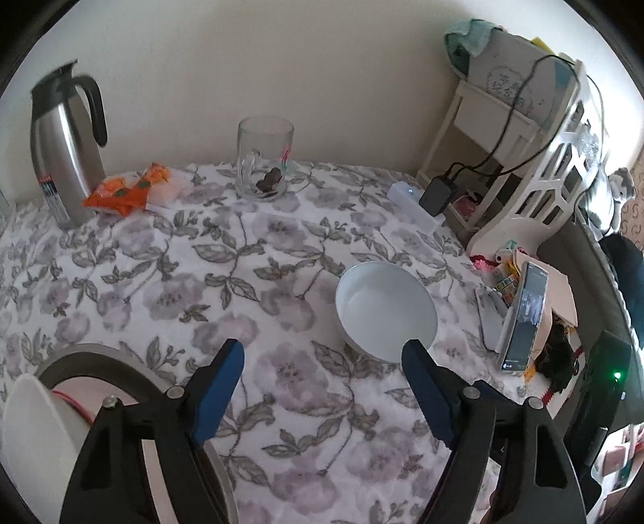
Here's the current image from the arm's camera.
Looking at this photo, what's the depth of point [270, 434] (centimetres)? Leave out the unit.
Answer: 19.1
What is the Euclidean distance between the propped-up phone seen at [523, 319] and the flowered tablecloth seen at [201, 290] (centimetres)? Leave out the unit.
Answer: 42.8
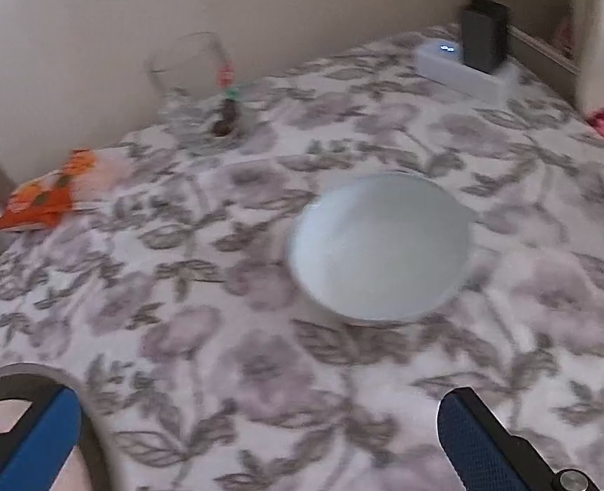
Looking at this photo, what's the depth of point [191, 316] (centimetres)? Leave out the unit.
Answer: 32.7
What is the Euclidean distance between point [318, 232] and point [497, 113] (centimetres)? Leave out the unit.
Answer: 24.0
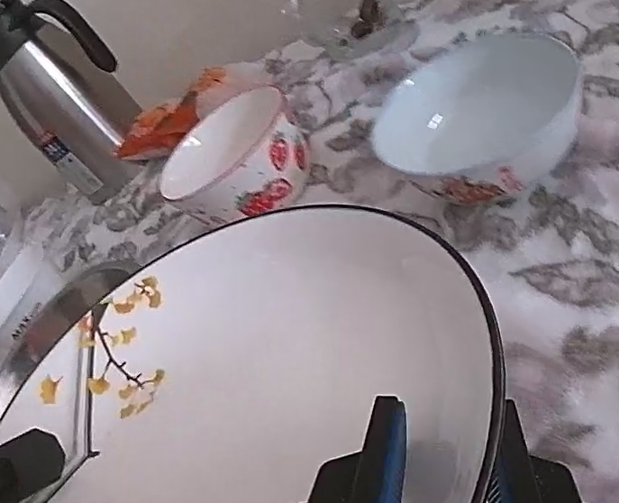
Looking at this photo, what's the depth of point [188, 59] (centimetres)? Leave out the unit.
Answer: 69.5
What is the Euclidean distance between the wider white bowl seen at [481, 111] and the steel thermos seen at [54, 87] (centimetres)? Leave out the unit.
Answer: 48.8
